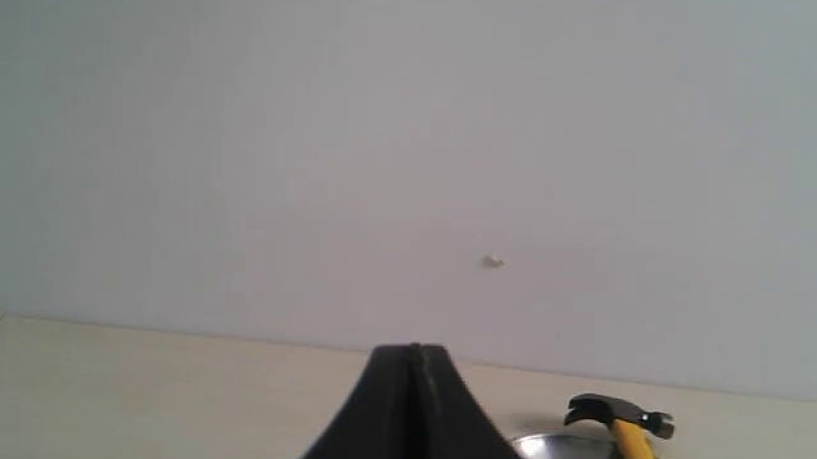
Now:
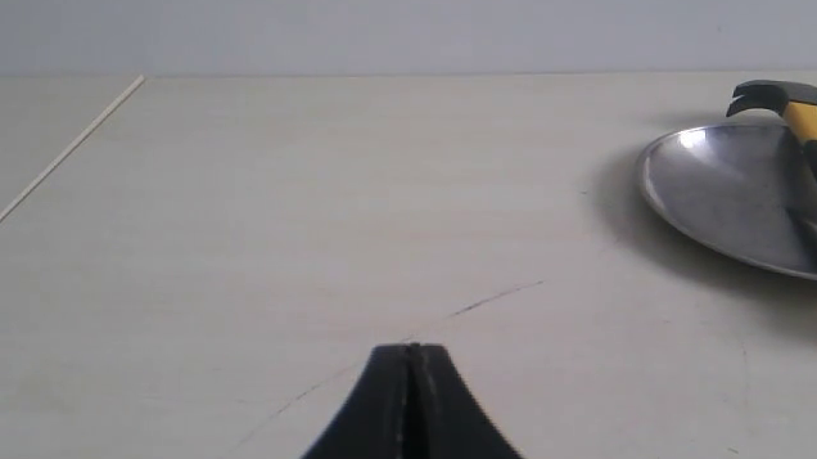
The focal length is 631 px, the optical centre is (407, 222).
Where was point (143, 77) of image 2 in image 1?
[0, 314]
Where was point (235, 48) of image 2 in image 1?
[110, 298]
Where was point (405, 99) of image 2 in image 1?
[274, 369]
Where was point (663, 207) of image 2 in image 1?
out of view
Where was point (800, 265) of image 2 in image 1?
out of view
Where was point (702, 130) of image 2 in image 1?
[541, 438]
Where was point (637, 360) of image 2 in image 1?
out of view
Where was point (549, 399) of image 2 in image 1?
out of view
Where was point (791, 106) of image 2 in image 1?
[617, 423]
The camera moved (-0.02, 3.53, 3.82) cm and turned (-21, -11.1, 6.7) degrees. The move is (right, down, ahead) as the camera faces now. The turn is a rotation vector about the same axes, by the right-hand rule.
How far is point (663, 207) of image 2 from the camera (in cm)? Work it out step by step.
In image 1: out of view, so can't triangulate
Depth ≈ 44.3 cm
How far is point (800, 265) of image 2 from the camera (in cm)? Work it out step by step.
In image 1: out of view, so can't triangulate
Depth ≈ 39.7 cm
